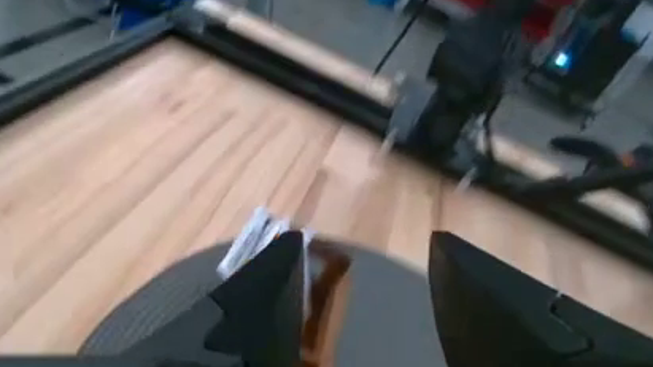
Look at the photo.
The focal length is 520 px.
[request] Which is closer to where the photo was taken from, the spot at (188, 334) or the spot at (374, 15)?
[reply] spot at (188, 334)
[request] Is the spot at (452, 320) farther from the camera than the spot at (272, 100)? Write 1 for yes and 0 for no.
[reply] 0
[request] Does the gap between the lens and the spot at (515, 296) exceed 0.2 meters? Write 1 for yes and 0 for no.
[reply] 0
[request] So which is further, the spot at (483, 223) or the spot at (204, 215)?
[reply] spot at (483, 223)
